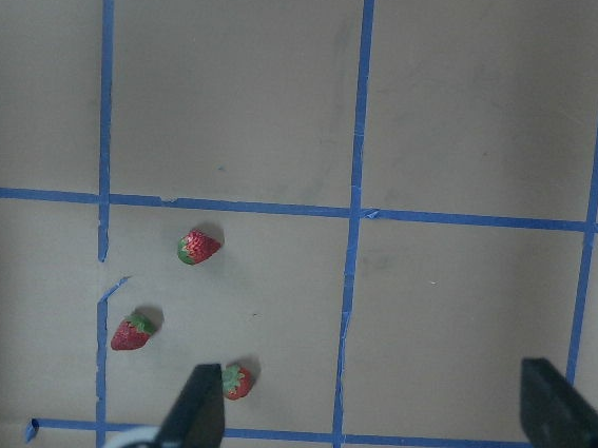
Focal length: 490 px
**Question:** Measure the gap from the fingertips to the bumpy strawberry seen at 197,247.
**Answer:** approx 32.5 centimeters

